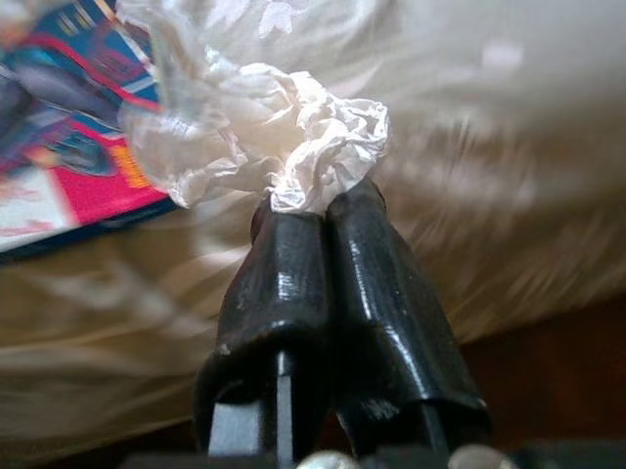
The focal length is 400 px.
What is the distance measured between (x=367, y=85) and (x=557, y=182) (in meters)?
0.11

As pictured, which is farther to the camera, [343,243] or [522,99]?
[522,99]

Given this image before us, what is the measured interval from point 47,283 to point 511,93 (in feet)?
0.81

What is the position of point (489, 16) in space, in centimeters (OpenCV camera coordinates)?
(9.4, -11.5, 21.0)

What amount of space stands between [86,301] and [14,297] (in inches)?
1.36

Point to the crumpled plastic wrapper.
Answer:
(256,132)

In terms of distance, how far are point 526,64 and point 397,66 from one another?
6.5 cm

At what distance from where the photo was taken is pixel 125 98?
195 millimetres

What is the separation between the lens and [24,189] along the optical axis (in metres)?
0.18

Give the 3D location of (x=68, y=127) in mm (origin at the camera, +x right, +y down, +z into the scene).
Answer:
(-121, -51, 193)

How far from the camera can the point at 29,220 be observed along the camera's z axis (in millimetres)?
178

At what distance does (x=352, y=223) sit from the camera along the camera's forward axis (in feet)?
0.22

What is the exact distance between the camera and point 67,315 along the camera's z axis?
0.629 feet

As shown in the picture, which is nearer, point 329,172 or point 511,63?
point 329,172

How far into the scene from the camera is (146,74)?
19.7 centimetres

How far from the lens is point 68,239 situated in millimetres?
181

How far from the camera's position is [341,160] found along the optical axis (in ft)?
0.26
